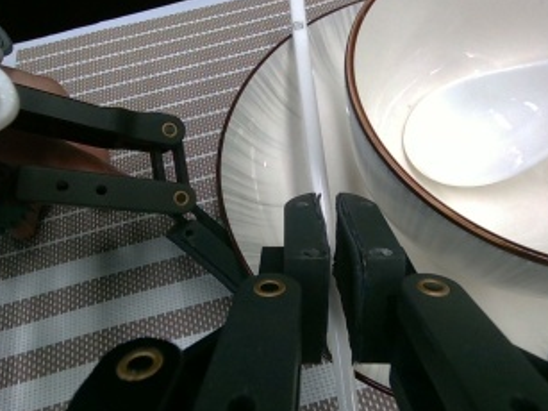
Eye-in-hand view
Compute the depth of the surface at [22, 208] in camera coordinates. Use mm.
112 millimetres
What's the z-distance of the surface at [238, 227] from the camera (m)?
0.14 metres
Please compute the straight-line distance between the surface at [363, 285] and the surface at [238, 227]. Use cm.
7 centimetres
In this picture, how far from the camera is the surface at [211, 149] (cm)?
19 centimetres
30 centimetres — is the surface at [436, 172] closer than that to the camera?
yes
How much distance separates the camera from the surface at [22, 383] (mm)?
152 millimetres
